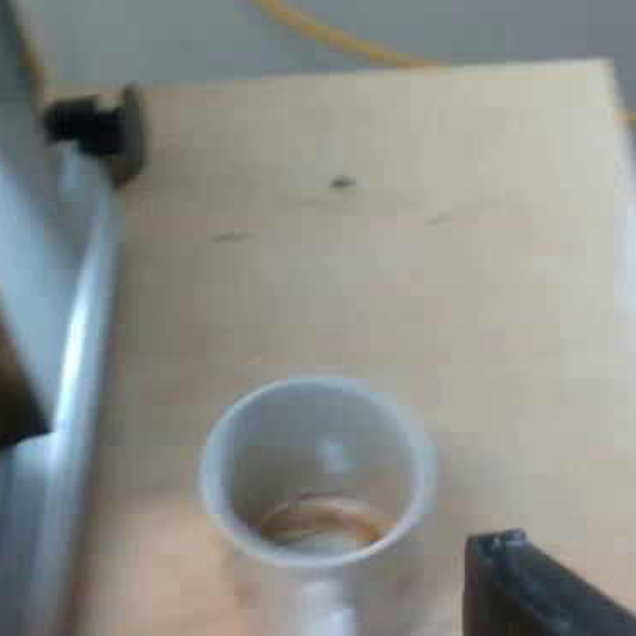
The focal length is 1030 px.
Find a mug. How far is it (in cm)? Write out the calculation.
Position in the image: (321, 453)
Edges: (244, 593), (432, 499)
Size in the image = sqrt((432 - 244)**2 + (593 - 499)**2) = 210 px
True size ~ 7.9 cm
Depth = focal length * true size / size in the image = 1030 * 7.9 / 210 = 38.7 cm
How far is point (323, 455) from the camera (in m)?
0.43
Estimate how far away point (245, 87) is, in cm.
65.9
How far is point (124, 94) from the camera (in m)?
0.60
